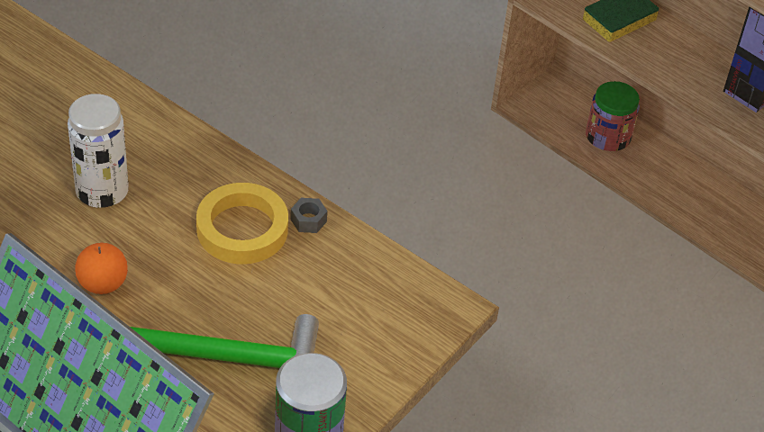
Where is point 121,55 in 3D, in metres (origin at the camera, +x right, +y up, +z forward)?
(-0.507, 0.313, 3.132)

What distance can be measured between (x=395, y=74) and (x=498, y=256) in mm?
492

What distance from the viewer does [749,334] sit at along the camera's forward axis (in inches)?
109.04

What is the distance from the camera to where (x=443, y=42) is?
321.5 centimetres

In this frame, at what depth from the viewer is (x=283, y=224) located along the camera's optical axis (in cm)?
192.6

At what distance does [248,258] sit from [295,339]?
141mm

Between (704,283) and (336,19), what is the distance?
929mm

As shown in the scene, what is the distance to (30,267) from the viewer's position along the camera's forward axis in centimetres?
169.0

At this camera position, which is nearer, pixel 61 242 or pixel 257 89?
pixel 61 242

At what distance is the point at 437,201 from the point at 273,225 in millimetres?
1032

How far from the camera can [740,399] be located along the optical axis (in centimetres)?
267.7

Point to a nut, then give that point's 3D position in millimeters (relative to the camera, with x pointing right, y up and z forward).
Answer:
[306,221], at (-90, -7, 1936)

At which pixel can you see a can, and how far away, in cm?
(310, 394), 166.0 cm

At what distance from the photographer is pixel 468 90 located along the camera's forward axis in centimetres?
312.8

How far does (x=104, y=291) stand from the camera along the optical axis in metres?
1.84

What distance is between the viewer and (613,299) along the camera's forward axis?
9.194 ft

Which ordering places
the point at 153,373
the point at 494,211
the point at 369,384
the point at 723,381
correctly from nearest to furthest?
the point at 153,373
the point at 369,384
the point at 723,381
the point at 494,211

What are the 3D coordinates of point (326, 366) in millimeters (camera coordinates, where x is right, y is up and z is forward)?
(-58, -158, 1684)

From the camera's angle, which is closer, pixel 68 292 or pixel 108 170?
pixel 68 292
